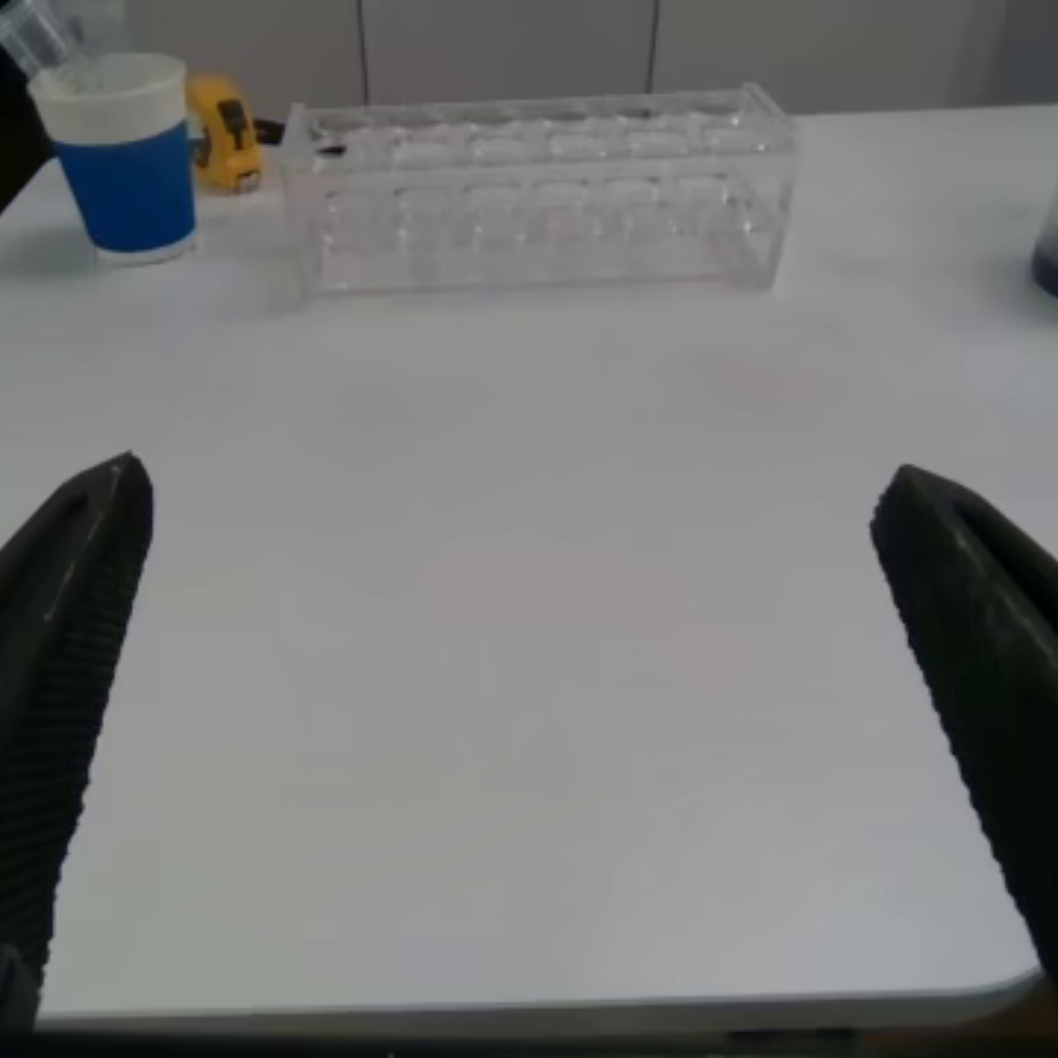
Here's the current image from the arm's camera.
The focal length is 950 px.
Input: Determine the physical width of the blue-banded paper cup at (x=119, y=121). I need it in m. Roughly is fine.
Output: 0.06 metres
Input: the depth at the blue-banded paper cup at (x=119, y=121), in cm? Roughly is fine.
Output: 46 centimetres
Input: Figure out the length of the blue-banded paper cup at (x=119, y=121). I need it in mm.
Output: 106 millimetres
